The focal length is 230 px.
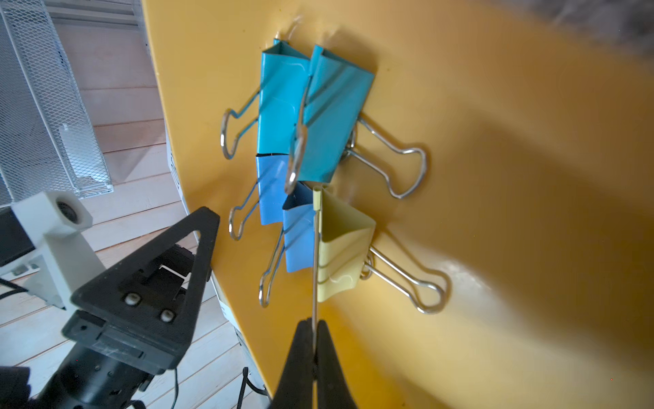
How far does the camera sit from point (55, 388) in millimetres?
142

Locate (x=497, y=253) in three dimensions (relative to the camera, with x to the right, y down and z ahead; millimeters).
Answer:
(62, 16, 77)

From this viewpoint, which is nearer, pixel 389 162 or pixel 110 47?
pixel 389 162

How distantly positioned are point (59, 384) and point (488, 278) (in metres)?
0.24

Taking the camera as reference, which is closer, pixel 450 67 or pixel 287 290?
pixel 450 67

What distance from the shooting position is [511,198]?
6.9cm

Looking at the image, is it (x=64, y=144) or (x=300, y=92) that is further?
(x=64, y=144)

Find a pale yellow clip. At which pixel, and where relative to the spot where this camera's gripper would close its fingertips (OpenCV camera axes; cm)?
(343, 255), offset (1.3, -2.7, 1.2)

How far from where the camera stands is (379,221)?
114mm

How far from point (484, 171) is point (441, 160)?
1.4 cm

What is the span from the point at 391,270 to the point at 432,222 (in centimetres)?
3.6

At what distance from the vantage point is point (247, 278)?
16.0cm

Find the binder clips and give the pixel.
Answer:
[300,141]

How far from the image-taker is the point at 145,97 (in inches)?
21.42

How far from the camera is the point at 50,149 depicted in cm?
39.2

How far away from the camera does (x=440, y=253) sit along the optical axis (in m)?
0.09

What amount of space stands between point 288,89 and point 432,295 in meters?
0.12

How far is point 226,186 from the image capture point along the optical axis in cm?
17.6

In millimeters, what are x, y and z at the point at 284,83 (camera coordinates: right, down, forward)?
(-15, -56, 116)
